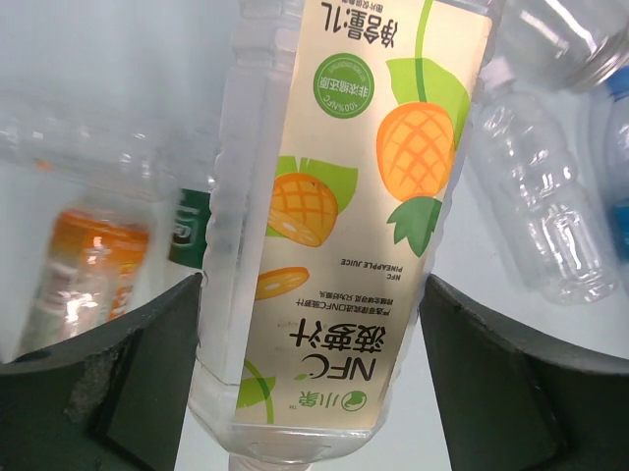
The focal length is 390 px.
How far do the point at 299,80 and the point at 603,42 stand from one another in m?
0.333

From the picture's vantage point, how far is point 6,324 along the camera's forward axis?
31.2 centimetres

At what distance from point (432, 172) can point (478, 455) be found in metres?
0.078

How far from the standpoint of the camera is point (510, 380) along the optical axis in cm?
7.9

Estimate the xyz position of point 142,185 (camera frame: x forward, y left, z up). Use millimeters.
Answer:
(281, 129, 39)

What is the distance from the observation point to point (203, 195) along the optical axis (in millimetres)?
269

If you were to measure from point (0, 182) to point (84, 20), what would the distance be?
149mm

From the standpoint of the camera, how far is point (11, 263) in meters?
0.311

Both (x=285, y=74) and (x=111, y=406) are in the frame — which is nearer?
(x=111, y=406)

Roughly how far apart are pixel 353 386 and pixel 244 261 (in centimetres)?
5.7

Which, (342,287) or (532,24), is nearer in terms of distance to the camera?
(342,287)

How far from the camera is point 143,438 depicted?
3.66 inches

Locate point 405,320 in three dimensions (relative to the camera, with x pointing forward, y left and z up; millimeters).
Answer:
(129, -29, -27)

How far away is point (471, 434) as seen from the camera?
3.89 inches

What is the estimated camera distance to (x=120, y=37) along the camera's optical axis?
0.315 metres

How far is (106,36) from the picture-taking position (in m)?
0.314

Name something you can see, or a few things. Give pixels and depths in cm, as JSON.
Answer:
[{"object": "pineapple juice bottle", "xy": [364, 177], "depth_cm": 11.5}]
